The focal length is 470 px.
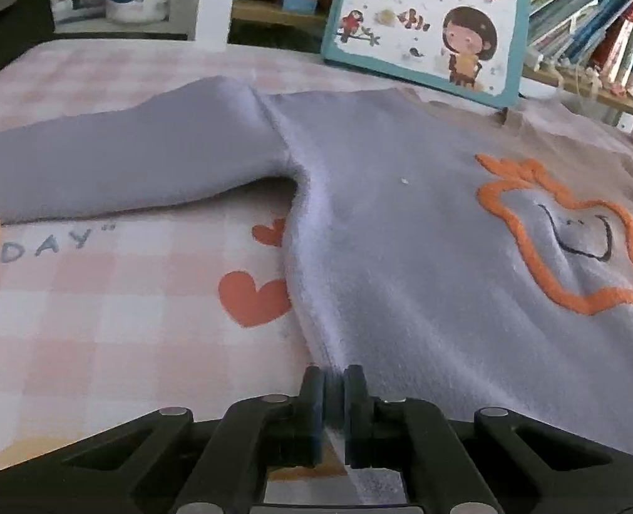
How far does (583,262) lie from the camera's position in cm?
25.7

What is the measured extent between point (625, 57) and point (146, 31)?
788 mm

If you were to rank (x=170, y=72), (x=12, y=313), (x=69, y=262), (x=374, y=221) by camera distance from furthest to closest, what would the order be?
(x=170, y=72) → (x=374, y=221) → (x=69, y=262) → (x=12, y=313)

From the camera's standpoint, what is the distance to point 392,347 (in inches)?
6.85

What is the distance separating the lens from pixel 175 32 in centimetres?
55.9

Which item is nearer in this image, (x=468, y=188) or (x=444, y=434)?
(x=444, y=434)

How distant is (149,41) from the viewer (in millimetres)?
489

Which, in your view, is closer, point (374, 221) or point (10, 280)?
point (10, 280)

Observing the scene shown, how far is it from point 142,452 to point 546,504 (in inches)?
2.68

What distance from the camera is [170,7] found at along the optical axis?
538mm

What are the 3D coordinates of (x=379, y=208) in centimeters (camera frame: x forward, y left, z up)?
(26.0, -3.5, 2.7)

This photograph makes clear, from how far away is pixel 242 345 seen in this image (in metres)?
0.182

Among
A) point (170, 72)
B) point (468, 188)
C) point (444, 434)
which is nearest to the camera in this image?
point (444, 434)

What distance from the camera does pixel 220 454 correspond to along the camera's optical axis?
0.075m

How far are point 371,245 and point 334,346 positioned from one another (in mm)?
75

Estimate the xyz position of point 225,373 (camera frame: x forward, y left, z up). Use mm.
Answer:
(171, 34, -44)

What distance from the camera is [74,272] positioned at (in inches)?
7.62

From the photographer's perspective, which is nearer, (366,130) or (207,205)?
(207,205)

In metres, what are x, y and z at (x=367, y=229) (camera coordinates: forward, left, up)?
(0.242, -0.026, 0.014)

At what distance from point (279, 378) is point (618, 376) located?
0.155 meters

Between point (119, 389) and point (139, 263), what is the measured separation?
0.226ft

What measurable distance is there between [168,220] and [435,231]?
0.143 meters

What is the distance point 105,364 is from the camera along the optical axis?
0.162 meters
